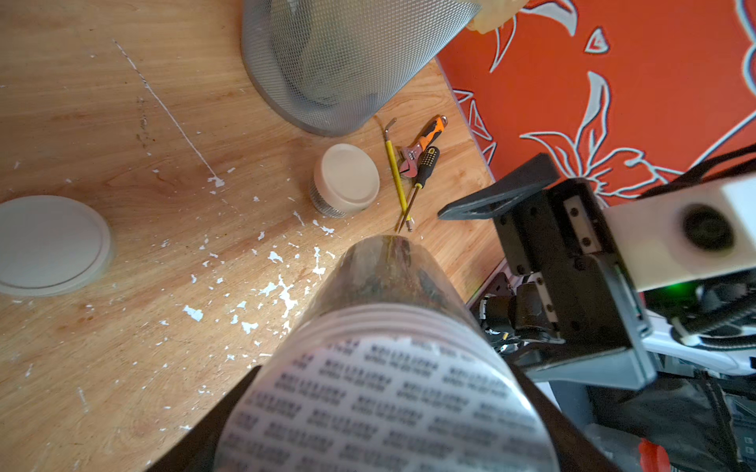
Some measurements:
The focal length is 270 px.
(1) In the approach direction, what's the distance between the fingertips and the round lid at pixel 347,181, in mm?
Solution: Approximately 251 mm
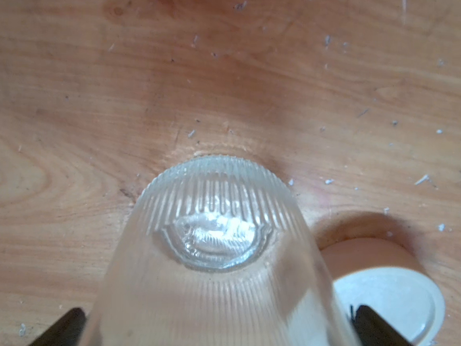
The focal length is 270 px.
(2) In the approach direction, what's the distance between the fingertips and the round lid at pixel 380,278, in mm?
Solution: Approximately 31 mm
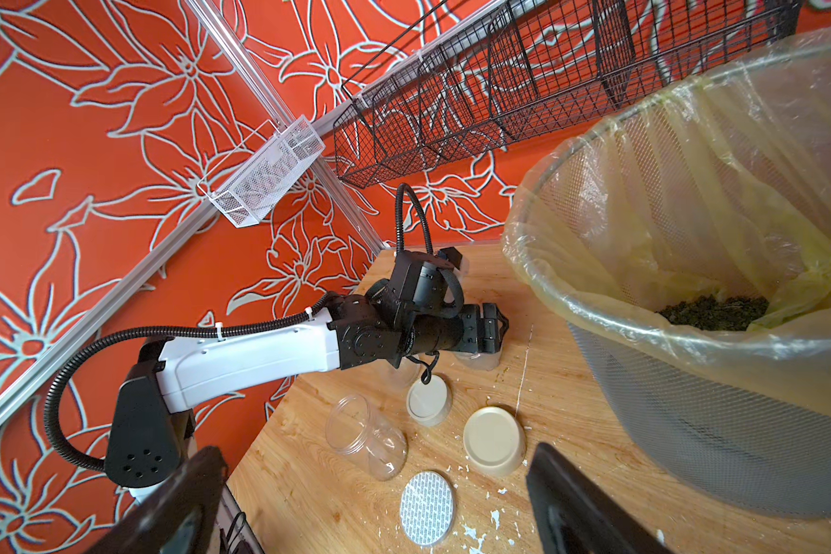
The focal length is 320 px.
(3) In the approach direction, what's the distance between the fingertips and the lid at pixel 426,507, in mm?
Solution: Approximately 204 mm
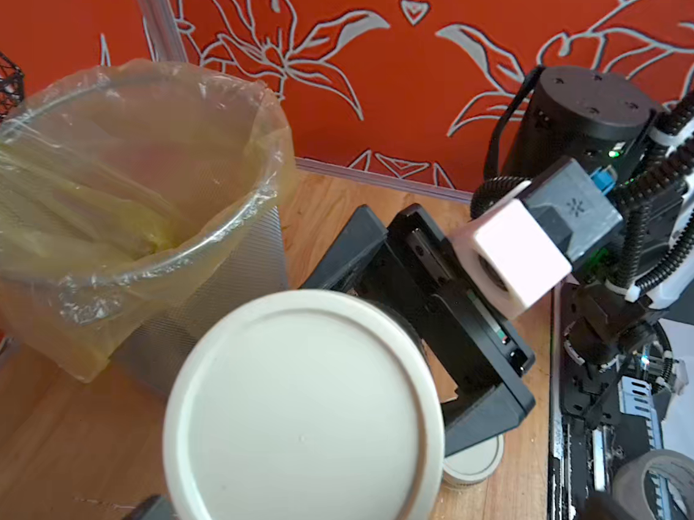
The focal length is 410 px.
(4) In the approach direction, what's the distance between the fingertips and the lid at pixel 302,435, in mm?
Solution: Approximately 24 mm
